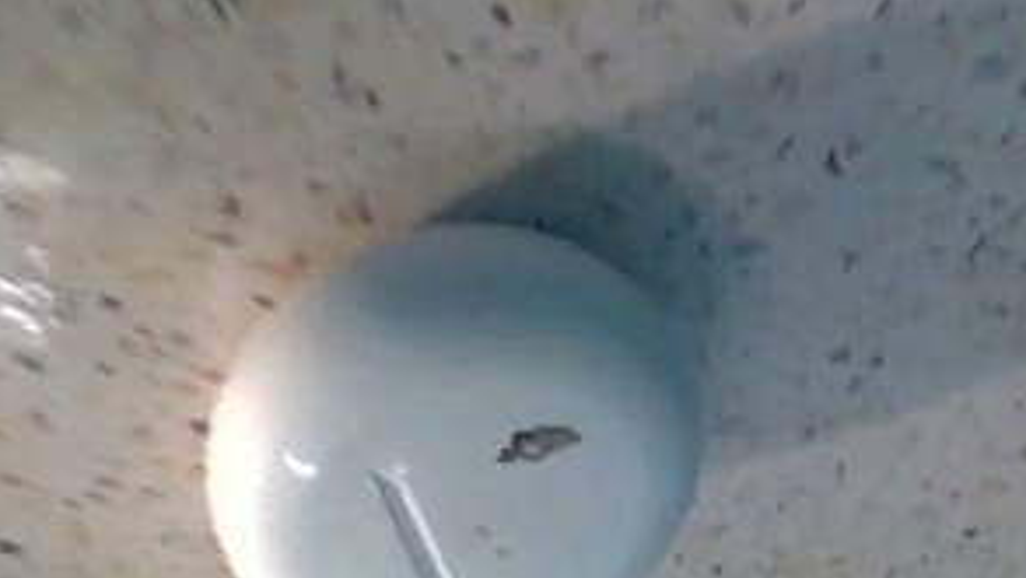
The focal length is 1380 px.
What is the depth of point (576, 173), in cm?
13.8
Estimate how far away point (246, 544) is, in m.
0.130
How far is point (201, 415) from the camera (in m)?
0.143
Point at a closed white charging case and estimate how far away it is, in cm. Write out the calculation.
Position in the image: (460, 446)
Endpoints: (208, 448), (698, 448)
Size in pixels = 698 − 208 = 490 px
Real size ≈ 4.7 cm
Distance = focal length × real size / size in pixels = 1380 × 4.7 / 490 = 13.2 cm
